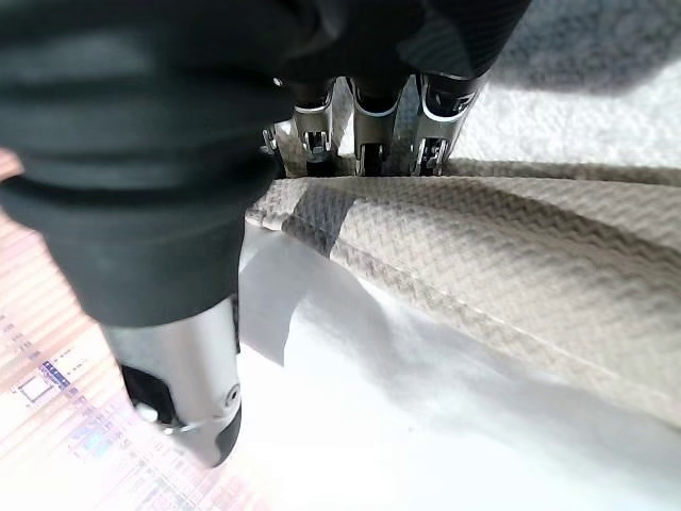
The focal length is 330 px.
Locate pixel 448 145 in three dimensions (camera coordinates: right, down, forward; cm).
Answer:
(3.9, -4.0, 10.8)

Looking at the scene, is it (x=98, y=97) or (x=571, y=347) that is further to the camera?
(x=571, y=347)

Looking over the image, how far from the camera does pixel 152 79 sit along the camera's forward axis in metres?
0.041

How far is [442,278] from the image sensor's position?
0.082m

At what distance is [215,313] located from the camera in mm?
63

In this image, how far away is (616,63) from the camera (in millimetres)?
80

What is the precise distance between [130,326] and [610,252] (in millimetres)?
103

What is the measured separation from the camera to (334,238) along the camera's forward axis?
0.319ft

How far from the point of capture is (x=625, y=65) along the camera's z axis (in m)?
0.080

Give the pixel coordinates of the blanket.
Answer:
(480,257)

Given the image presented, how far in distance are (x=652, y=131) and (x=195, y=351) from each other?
12.0 cm

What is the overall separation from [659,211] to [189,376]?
0.368 ft

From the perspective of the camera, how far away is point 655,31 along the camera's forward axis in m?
0.071

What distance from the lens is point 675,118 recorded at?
8.0cm

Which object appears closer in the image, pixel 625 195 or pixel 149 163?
pixel 149 163

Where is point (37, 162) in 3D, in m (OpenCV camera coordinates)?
(-0.039, -0.014, 0.045)

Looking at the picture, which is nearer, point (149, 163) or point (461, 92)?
point (149, 163)

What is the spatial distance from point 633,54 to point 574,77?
0.041ft
